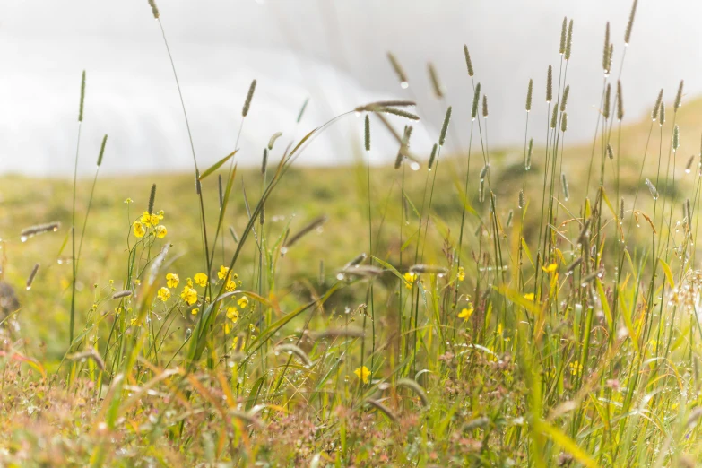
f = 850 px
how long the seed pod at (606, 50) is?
I make the seed pod at (606, 50) about 4.0 centimetres.
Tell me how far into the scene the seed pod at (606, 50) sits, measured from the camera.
The seed pod at (606, 50) sits about 65.5 centimetres away.
